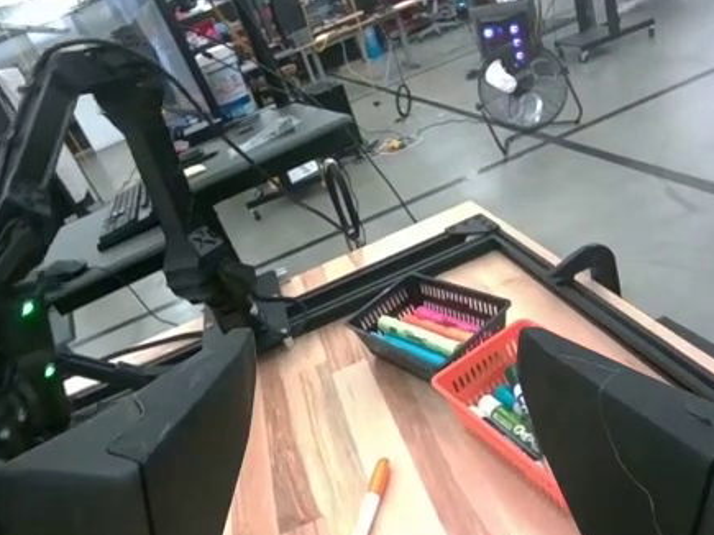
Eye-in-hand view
How far ahead of your fingertips is the orange-capped marker at [378, 480], counting only the way the gripper faces? 263 millimeters
Along the gripper frame's vertical axis, how far is the orange-capped marker at [378, 480] from where the gripper points? down 288 millimeters
